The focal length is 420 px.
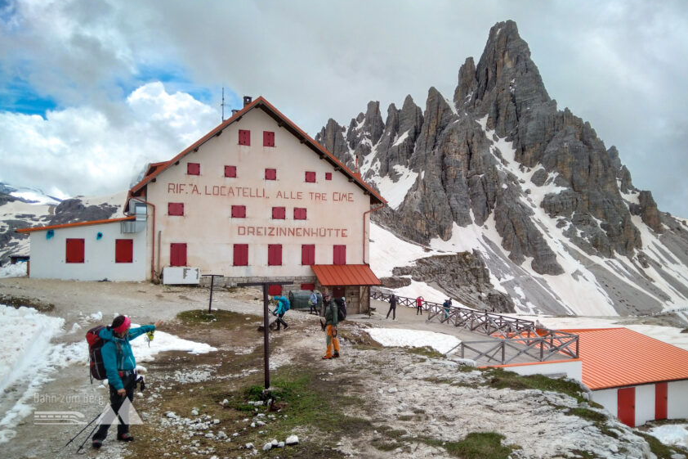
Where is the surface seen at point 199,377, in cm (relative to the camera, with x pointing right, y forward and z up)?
(-359, 1040, -369)

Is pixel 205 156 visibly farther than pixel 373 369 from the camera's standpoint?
Yes

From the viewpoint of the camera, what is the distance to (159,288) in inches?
995

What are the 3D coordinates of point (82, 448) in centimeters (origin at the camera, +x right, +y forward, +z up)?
(-387, 620, -325)

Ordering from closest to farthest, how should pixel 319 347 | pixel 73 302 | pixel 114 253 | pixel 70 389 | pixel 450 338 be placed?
pixel 70 389, pixel 319 347, pixel 73 302, pixel 450 338, pixel 114 253

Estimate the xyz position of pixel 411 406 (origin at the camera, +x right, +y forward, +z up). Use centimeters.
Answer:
(130, 800, -341)

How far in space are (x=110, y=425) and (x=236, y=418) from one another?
205 centimetres

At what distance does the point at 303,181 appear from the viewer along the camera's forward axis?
30305mm

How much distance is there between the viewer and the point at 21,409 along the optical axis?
7.49 metres

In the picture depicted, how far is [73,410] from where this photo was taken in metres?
7.72

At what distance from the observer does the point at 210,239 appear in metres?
28.1

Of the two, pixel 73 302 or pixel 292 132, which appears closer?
pixel 73 302

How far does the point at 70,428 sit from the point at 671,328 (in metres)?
36.8

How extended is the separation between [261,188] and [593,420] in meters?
25.3

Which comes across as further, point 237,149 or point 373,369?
point 237,149

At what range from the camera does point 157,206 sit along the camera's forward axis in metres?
27.1

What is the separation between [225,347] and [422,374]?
700 cm

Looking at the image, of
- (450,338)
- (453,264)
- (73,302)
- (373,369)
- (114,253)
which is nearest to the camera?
(373,369)

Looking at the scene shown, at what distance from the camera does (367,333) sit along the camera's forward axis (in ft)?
64.4

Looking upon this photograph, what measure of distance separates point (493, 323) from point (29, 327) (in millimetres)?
25667

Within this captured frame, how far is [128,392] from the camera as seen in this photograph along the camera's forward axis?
21.9 ft

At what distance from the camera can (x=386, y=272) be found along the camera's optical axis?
189ft

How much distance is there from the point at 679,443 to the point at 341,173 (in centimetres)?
2361
